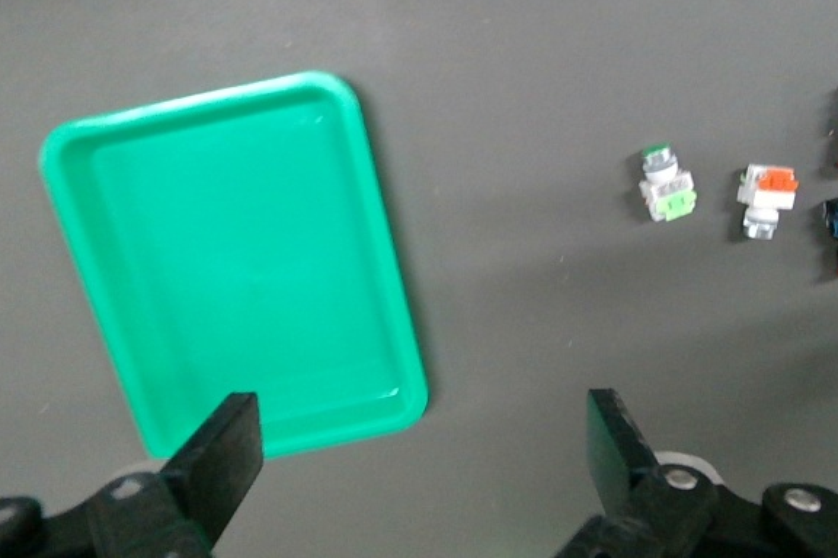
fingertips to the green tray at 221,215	39.5 cm.
